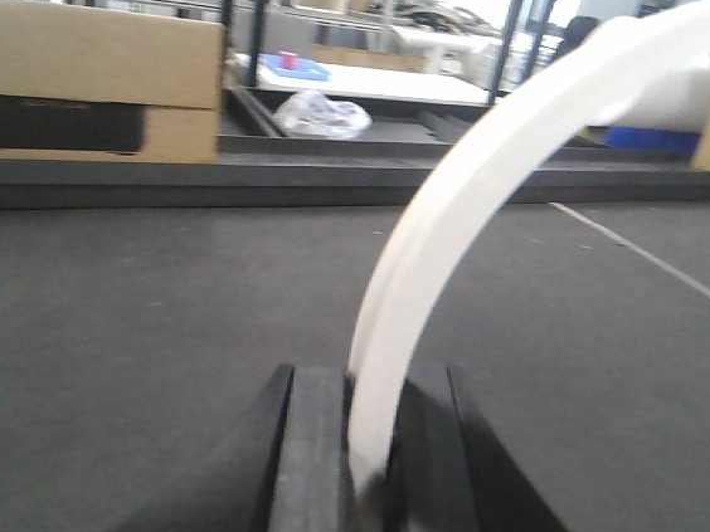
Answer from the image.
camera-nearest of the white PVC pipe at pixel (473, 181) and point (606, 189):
white PVC pipe at pixel (473, 181)
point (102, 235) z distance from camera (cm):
90
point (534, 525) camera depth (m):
0.08
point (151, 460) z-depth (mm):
544
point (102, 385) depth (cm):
62
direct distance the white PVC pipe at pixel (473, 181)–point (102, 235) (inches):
35
